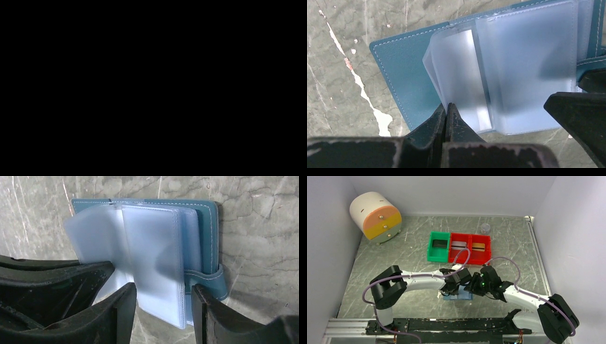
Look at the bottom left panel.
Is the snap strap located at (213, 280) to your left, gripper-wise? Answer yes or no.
No.
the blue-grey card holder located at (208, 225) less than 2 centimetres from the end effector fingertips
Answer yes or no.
No.
